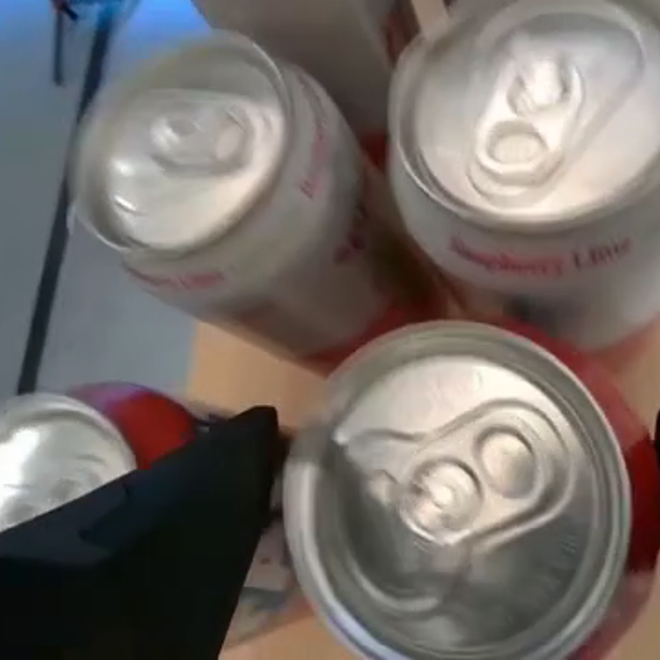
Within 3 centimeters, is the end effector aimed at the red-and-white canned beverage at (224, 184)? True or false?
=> False
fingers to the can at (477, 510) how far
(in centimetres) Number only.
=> 2.1
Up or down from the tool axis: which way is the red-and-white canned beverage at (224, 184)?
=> up
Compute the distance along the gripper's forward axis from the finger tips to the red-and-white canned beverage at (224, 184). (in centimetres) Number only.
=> 3.0
